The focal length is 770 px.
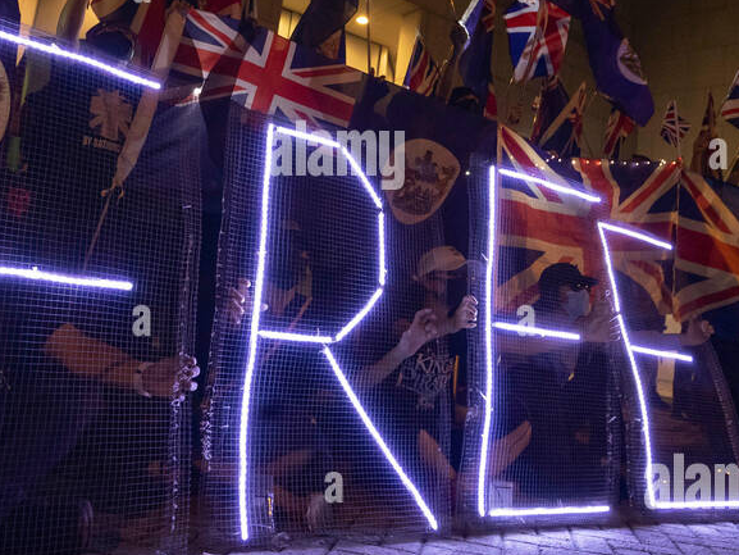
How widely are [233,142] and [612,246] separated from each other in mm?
3157

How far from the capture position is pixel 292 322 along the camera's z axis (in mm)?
4136

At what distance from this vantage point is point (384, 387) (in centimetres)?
448

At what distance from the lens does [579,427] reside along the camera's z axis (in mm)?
5379

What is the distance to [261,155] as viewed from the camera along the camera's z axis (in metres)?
4.11

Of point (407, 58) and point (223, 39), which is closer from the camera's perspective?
point (223, 39)

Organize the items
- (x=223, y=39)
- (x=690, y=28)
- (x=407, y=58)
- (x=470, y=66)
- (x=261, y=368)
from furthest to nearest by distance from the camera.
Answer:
(x=690, y=28) → (x=407, y=58) → (x=470, y=66) → (x=223, y=39) → (x=261, y=368)

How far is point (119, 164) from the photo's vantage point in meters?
3.61

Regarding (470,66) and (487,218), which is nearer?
(487,218)

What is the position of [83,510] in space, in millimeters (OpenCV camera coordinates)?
(-1255, 1006, 3407)

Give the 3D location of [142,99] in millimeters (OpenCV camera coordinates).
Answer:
(-1146, -903, 3766)

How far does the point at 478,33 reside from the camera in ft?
26.5

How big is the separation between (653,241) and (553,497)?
87.2 inches

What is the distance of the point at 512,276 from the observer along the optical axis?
16.8 feet

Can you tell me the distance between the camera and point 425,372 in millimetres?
4644

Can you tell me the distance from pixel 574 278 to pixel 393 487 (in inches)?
82.7

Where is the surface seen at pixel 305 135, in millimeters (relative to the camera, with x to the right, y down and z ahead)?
(-375, -827, 4355)

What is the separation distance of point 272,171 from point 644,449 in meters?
3.37

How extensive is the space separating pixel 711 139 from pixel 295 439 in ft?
26.8

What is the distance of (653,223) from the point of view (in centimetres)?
617

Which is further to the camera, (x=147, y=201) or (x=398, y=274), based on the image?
(x=398, y=274)

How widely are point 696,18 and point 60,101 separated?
19.3 metres

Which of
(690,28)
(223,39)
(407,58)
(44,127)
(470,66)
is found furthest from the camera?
(690,28)
